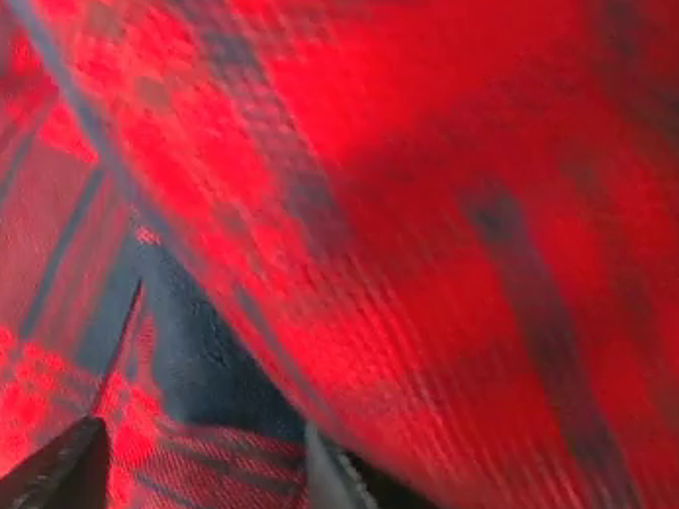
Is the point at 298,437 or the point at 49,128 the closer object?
the point at 298,437

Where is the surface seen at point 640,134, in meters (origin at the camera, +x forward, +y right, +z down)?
(0.089, 0.032, -0.013)

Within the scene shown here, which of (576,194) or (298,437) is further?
(298,437)

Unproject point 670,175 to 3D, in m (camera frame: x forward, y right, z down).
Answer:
(0.089, 0.035, -0.008)

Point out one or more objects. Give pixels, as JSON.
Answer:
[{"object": "skirt", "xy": [429, 112]}]

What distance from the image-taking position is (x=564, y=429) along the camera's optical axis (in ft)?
0.301

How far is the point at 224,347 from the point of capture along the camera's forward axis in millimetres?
150

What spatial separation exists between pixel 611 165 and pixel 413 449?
4.0 cm

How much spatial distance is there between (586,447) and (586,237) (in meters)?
0.024

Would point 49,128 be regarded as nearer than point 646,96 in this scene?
No

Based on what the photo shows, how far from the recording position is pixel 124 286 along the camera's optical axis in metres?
0.179

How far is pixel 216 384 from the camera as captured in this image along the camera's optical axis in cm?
15.2

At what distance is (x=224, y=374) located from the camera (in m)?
0.151

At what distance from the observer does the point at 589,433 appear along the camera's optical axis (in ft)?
0.301

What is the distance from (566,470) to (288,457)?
0.071 meters

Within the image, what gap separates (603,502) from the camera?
9.1 cm

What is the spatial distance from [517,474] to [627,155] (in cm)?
3.8

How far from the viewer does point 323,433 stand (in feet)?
0.377
